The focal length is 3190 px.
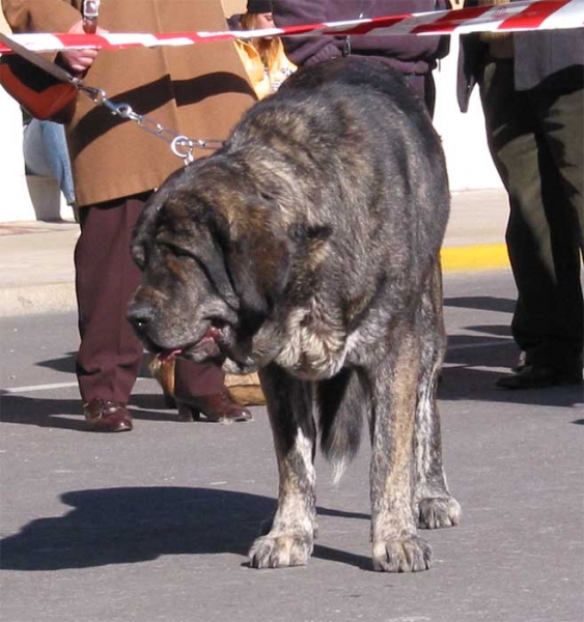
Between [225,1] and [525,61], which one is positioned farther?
[225,1]

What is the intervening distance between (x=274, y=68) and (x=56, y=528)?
809 centimetres

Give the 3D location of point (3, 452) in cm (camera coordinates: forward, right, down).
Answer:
(1224, -111, 54)

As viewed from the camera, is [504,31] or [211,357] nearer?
[211,357]

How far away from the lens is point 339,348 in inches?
334

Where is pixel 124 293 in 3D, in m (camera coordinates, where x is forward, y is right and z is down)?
(13.10, -0.69, -0.07)

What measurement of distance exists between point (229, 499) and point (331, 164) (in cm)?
226

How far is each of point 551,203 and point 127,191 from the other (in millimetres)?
2191

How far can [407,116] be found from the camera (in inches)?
373

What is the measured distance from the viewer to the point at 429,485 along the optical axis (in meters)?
9.81

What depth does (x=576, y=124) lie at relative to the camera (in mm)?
13203

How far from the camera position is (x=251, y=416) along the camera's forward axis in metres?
13.2

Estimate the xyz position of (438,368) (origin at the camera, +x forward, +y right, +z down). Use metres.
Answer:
(9.93, 0.46, 0.18)

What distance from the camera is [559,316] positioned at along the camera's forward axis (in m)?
13.9

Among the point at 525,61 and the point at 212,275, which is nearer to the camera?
the point at 212,275

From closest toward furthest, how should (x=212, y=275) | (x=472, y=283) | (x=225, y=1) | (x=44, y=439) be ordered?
(x=212, y=275)
(x=44, y=439)
(x=472, y=283)
(x=225, y=1)

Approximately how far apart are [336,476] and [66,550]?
33.2 inches

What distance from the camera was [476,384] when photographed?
14.4 metres

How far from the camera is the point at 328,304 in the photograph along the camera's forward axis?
8380mm

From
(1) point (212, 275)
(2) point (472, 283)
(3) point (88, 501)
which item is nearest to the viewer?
(1) point (212, 275)

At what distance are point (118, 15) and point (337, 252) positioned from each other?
4587mm

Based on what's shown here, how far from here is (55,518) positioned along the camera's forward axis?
403 inches

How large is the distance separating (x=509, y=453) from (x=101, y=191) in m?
2.20
